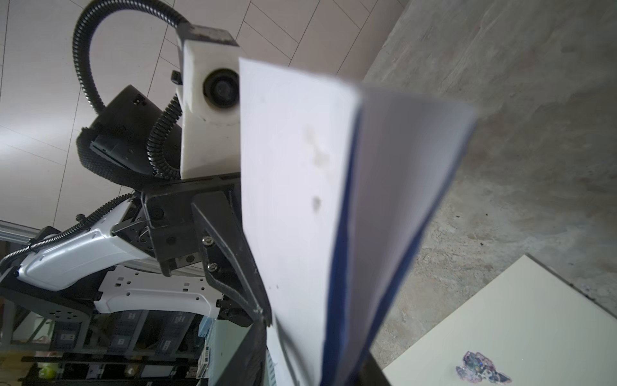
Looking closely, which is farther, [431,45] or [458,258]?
[431,45]

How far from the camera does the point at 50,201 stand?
58.5 cm

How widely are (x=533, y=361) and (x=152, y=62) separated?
757 millimetres

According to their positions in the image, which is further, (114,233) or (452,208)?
(452,208)

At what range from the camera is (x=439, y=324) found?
23.9 centimetres

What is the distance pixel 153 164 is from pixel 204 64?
0.302ft

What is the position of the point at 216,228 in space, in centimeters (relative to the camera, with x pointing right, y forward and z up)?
(-4.4, 11.8, -1.1)

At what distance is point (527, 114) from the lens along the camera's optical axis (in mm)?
238

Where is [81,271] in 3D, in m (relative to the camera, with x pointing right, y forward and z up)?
(-0.280, 0.280, -0.076)

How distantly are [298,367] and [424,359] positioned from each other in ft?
0.78

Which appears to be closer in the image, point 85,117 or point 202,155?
point 202,155

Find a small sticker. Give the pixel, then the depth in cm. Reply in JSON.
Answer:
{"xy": [479, 368], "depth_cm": 20.2}

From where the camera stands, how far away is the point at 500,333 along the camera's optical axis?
198 millimetres

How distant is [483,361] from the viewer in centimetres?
20.1

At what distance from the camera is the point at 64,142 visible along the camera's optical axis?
0.53 meters

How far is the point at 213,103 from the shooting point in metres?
0.12

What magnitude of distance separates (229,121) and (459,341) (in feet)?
0.93

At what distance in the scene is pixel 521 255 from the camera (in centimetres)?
20.6
